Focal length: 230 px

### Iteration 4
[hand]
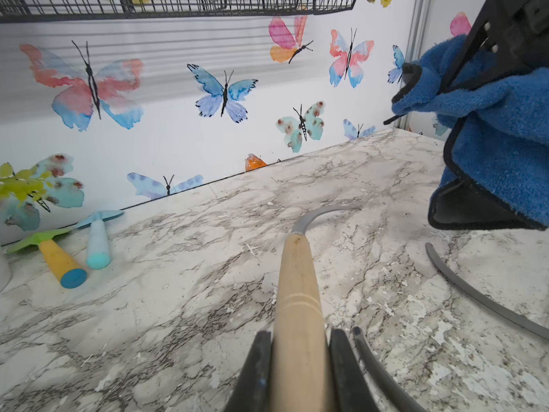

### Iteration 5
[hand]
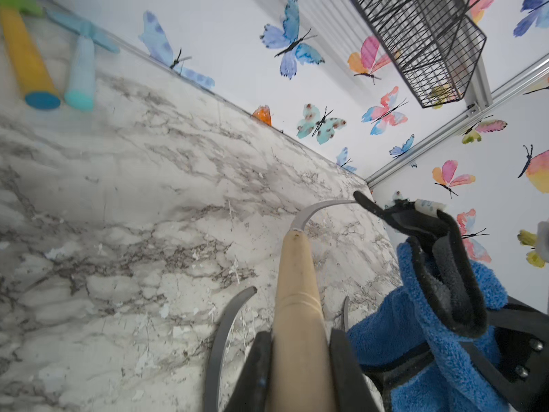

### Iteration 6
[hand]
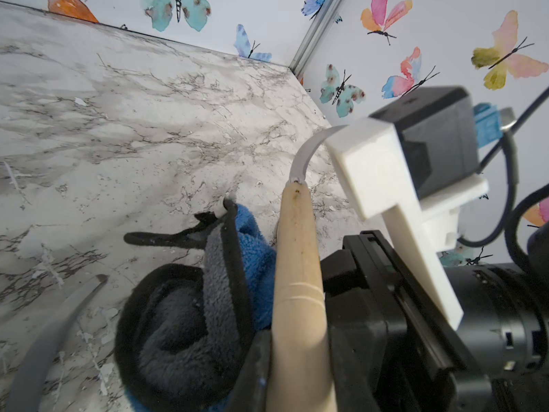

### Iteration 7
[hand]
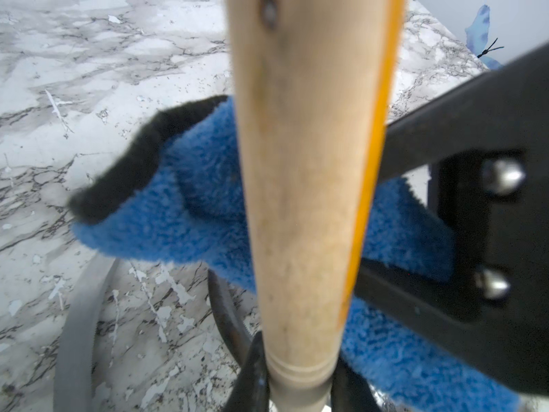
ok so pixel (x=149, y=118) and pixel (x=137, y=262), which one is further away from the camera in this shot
pixel (x=149, y=118)
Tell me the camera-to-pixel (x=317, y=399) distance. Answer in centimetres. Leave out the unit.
7.1
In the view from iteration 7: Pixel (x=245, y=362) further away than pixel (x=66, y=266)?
Nope.
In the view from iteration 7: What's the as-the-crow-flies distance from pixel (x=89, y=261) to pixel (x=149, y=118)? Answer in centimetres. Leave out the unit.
11.5
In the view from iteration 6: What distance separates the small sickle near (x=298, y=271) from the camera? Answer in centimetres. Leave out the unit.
9.6
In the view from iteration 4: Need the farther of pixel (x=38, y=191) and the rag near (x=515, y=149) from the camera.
pixel (x=38, y=191)
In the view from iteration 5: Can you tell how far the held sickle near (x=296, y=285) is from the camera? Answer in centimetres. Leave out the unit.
10.6
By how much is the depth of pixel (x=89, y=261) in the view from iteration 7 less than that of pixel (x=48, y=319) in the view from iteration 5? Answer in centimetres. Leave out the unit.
3.6
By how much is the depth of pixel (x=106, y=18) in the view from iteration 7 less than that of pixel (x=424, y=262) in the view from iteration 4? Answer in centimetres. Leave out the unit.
3.8
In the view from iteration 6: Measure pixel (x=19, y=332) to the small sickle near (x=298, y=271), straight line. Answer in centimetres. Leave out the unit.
21.5
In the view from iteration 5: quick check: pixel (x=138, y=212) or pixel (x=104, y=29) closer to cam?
pixel (x=138, y=212)
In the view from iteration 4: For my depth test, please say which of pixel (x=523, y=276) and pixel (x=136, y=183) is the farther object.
pixel (x=136, y=183)
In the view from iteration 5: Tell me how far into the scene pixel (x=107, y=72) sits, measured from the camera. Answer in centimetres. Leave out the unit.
33.8
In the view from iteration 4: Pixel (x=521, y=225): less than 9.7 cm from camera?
Nope.
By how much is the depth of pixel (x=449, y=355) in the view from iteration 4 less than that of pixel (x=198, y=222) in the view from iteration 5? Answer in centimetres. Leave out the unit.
11.6
